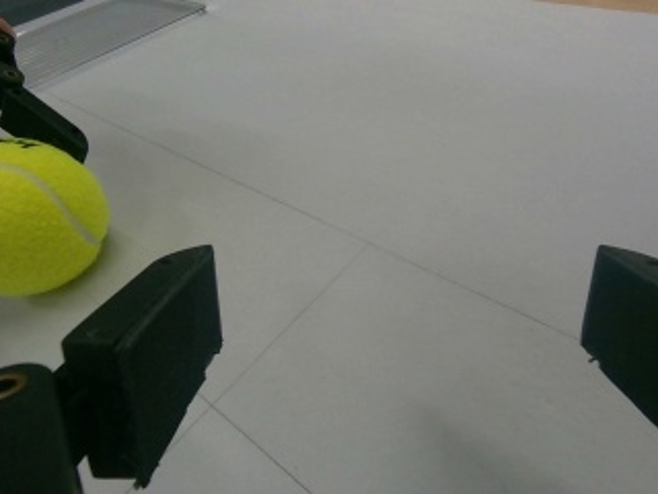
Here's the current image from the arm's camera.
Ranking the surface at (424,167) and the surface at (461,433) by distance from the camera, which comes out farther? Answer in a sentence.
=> The surface at (424,167) is further.
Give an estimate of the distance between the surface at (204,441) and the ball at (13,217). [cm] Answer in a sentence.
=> My estimate is 10.9 centimeters.
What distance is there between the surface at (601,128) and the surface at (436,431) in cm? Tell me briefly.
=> Straight line: 19.3 centimeters.
